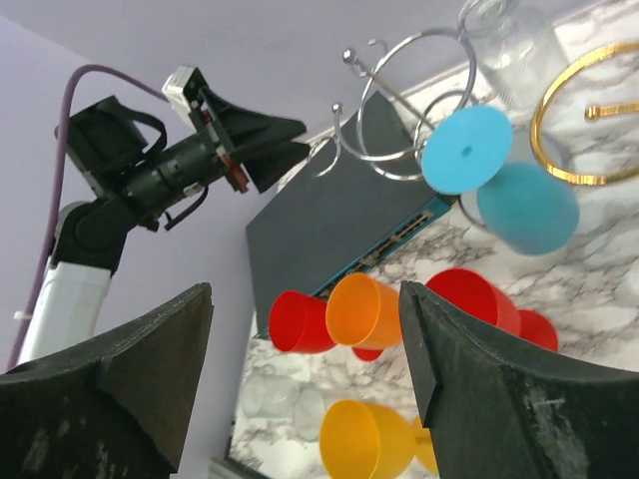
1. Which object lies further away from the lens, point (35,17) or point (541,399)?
point (35,17)
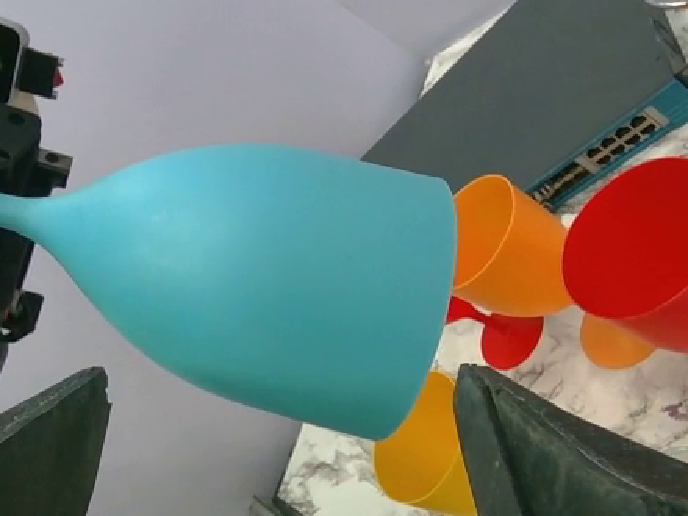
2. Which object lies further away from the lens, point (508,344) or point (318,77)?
point (318,77)
